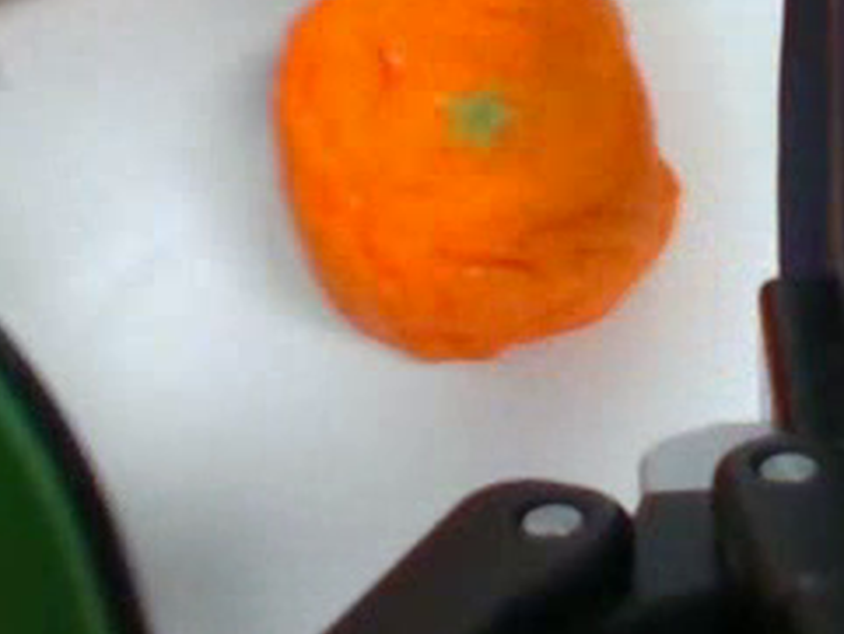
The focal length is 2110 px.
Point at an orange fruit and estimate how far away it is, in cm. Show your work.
Position in the image: (485, 190)
Edges: (291, 209), (644, 94)
Size in pixels = sqrt((644 - 291)^2 + (209 - 94)^2) = 371 px
Real size ≈ 5.2 cm
Distance = focal length * real size / size in pixels = 2110 * 5.2 / 371 = 29.6 cm
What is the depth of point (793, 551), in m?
0.134
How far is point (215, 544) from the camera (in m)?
0.324
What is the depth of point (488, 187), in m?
0.290
